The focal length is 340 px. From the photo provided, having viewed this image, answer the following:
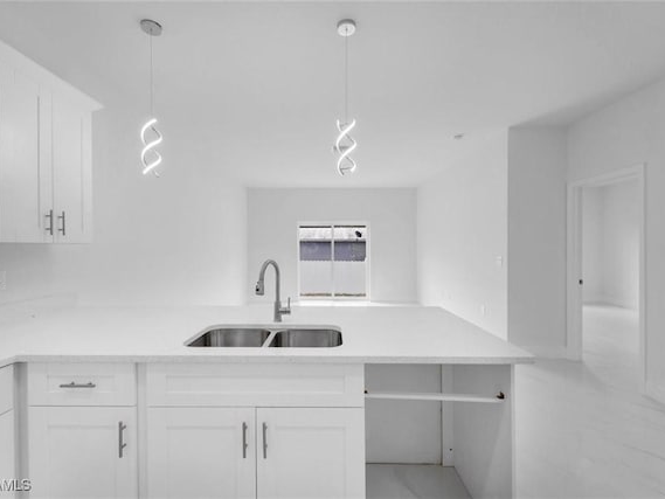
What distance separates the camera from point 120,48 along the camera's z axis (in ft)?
6.94

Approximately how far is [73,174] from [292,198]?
18.0ft

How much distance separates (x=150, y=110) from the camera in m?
3.10

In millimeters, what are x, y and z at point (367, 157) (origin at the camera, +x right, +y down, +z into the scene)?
(495, -1317, 4894)

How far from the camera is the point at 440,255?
19.9 ft

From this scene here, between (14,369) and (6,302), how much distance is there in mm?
915

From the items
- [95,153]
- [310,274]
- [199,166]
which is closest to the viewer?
[95,153]

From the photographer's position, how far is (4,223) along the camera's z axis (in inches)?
61.0

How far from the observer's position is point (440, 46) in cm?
216

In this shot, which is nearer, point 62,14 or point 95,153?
point 62,14

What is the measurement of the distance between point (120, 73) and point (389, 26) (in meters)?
1.89

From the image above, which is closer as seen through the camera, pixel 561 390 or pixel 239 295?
pixel 561 390

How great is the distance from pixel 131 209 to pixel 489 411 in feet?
10.7

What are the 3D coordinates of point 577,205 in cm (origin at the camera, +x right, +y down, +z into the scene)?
(269, -49, 383)

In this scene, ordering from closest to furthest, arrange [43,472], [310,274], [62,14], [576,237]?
1. [43,472]
2. [62,14]
3. [576,237]
4. [310,274]

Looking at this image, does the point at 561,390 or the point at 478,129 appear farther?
the point at 478,129

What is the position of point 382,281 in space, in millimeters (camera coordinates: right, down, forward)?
(1087, 688, 7485)

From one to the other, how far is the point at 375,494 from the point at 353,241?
595 centimetres

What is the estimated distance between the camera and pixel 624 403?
9.20ft

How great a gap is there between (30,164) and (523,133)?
14.2ft

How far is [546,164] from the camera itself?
12.8 feet

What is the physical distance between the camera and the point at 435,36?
6.76 ft

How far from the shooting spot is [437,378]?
6.04ft
